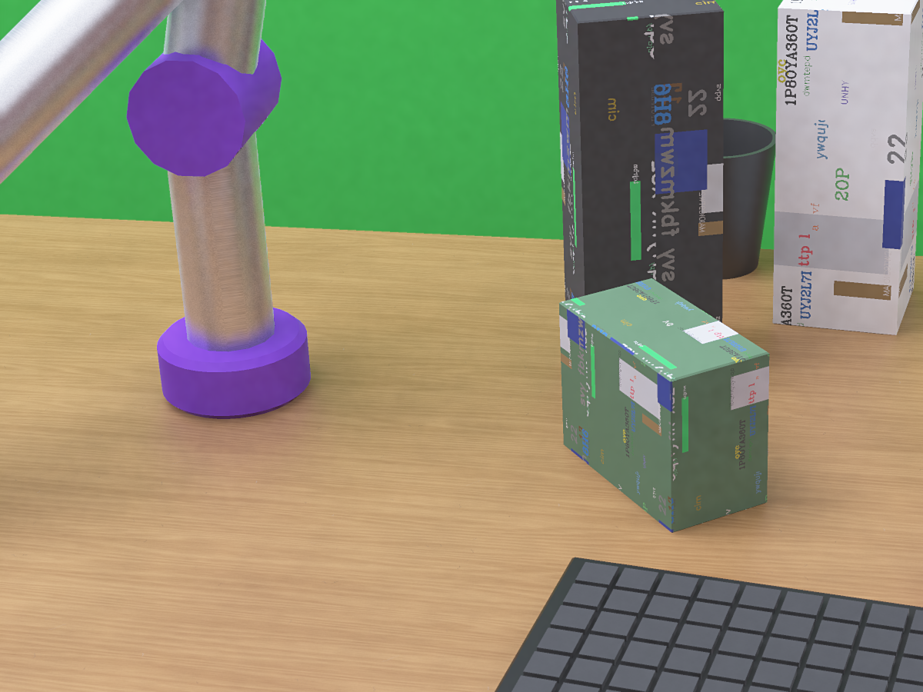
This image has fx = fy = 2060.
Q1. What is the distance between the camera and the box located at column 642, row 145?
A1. 1085 millimetres or so.

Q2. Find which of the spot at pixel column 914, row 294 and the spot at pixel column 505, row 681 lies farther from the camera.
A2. My answer is the spot at pixel column 914, row 294.

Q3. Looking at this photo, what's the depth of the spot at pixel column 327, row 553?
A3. Close to 1007 millimetres.

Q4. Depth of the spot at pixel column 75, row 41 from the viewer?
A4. 1006 millimetres.

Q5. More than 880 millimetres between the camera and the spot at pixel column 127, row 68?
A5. yes

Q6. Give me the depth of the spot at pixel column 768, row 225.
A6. Around 1636 millimetres.

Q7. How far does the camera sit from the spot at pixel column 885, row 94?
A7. Depth: 1135 millimetres.

